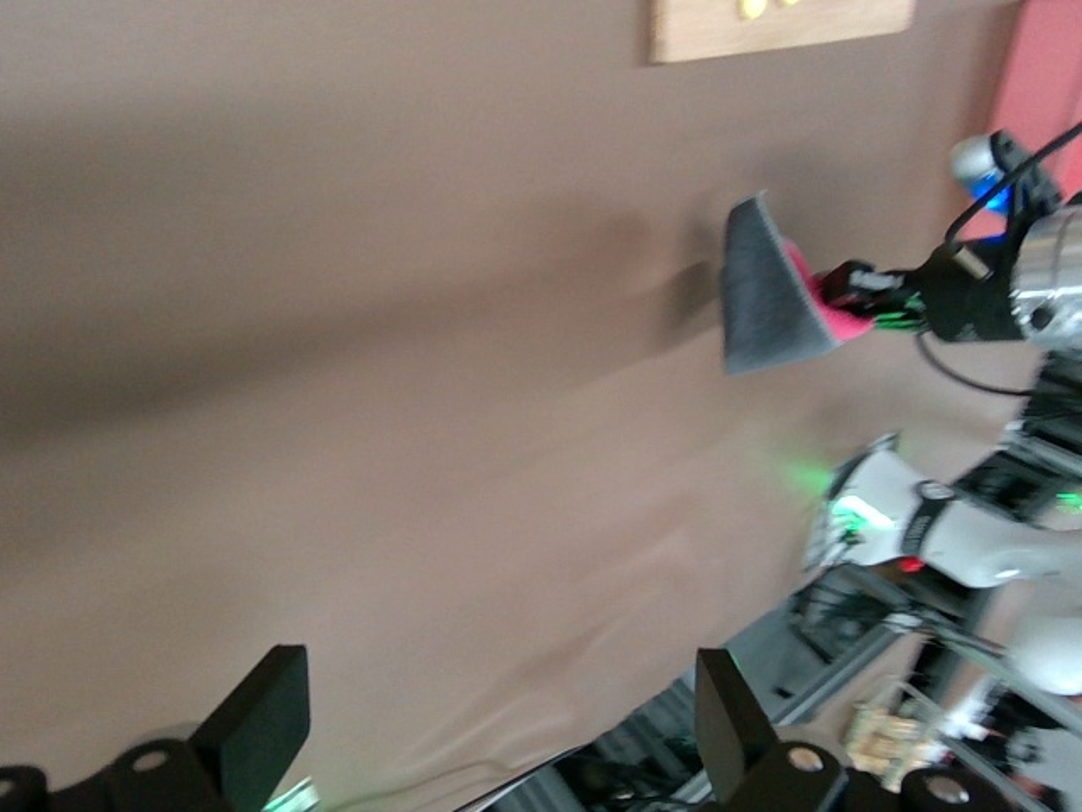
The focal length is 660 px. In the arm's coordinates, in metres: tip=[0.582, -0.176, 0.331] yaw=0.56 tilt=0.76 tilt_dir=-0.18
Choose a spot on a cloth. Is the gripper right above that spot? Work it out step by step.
Cloth: at (771, 288)
Going straight down, the gripper lands at: (205, 271)
Error right in the picture ≈ 0.390 m
Error up in the picture ≈ -0.065 m
Picture right, in the arm's axes = (cos(yaw), sin(yaw)) = (cos(0.56), sin(0.56)) = (0.847, 0.531)
Picture up, in the arm's axes = (-sin(yaw), cos(yaw)) = (-0.531, 0.847)
Move = error right × picture right + error up × picture up = 0.390 × (0.847, 0.531) + (-0.065) × (-0.531, 0.847) = (0.365, 0.152) m
New position = tip + move = (0.582, -0.176) + (0.365, 0.152) = (0.947, -0.024) m
Distance to move = √(0.365² + 0.152²) = 0.395 m
Lined up (within 0.02 m)? 0.395 ≥ 0.02, so no
